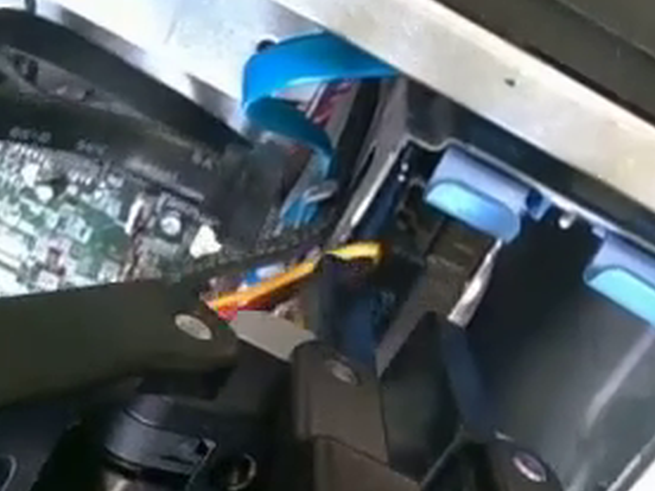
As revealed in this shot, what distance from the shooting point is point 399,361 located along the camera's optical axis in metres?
0.150

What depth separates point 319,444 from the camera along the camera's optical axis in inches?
3.87

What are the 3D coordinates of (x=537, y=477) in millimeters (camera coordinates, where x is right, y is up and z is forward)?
(28, -31, 120)

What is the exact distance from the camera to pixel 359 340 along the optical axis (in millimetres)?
134

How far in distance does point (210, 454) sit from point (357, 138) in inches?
4.33

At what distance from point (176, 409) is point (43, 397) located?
0.70 inches

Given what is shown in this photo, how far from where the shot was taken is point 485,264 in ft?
0.553

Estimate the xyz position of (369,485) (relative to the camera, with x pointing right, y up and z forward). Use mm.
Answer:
(4, -24, 93)

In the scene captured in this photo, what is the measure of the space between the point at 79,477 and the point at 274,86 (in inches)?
3.13

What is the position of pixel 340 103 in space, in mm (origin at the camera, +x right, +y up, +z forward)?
(3, 29, 203)

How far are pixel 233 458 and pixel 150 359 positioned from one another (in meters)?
0.016

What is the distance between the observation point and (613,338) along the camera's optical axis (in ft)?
0.669

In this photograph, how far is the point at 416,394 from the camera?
0.139 m

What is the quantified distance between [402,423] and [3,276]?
0.221m

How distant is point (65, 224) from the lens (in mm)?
313

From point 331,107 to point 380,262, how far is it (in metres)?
0.048

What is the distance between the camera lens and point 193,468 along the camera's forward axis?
105 mm

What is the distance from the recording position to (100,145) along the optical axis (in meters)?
0.131
